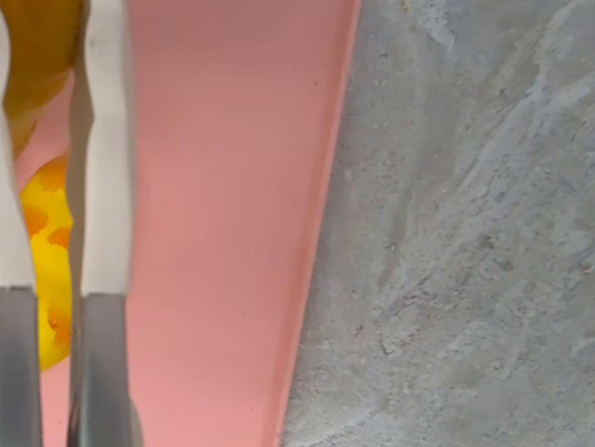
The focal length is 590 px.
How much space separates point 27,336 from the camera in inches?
2.93

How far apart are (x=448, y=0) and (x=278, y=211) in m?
0.12

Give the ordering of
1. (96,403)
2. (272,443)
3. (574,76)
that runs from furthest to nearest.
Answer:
(574,76) → (272,443) → (96,403)

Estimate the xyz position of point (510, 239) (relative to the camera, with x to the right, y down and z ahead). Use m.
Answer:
(0.089, 0.011, 0.335)

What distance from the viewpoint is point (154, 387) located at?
0.27 m

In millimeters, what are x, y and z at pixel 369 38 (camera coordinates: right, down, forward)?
(26, -79, 334)

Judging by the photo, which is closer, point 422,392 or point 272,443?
point 272,443

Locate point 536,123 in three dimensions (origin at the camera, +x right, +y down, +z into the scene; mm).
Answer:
(98, -38, 348)

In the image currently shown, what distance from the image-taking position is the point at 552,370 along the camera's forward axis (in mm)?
330

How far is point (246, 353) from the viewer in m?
0.29

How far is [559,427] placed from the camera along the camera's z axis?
1.070 feet

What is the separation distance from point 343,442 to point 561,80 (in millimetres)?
185

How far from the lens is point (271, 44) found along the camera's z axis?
317mm

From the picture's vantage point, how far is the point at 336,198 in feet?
1.04

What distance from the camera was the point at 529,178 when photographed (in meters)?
0.34

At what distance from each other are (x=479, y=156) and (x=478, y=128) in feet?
0.04

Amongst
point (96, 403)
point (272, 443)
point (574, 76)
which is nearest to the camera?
point (96, 403)

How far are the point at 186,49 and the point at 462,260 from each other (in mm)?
160

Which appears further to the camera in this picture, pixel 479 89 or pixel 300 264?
pixel 479 89

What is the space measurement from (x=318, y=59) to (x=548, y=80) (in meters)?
0.10

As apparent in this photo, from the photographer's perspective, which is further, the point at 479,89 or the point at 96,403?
the point at 479,89

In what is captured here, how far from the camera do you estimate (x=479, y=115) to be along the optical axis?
1.120ft

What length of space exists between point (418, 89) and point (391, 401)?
138 mm
